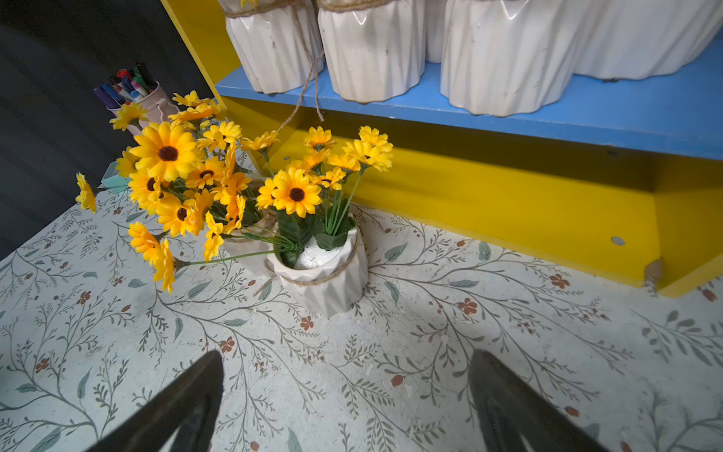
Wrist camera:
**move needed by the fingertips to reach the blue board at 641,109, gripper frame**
Right 0.187 metres, up 0.075 metres, forward 0.116 metres

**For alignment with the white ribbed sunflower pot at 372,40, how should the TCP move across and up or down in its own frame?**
Right 0.015 metres, up 0.117 metres

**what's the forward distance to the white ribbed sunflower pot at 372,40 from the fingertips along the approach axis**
0.167 metres

